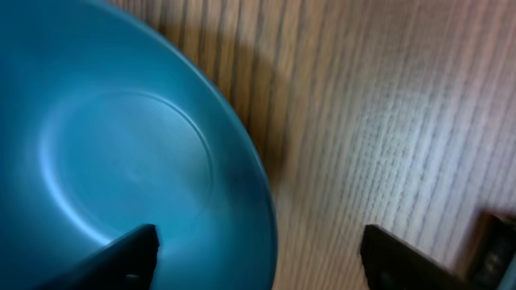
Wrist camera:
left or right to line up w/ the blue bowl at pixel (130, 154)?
Left, judging by the image.

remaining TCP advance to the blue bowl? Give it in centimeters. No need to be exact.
Approximately 6 cm.

